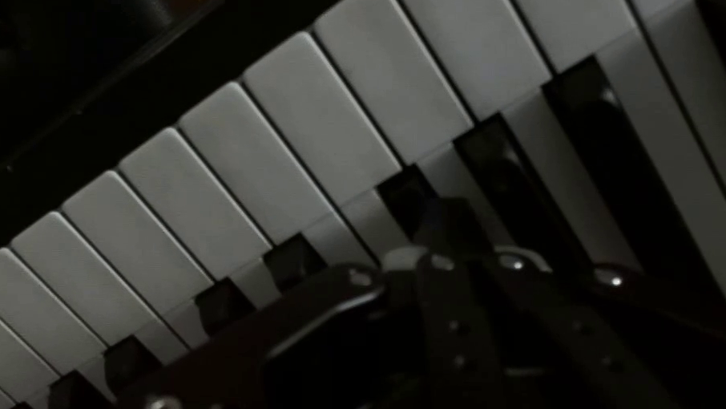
Question: Roughly how far is point 16,242 from the black key at pixel 407,192 in the actual scene? In centimetres, please. Use a full sentence.
Answer: Going straight from point 16,242 to the black key at pixel 407,192 covers 12.4 cm.

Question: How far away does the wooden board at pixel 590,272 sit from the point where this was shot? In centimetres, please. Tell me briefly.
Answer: I can't find the wooden board in this picture.

Question: Straight-line distance, point 121,343 to point 356,63? In centimetres, please. Use a full sentence.
Answer: The real-world distance between point 121,343 and point 356,63 is approximately 12.3 cm.

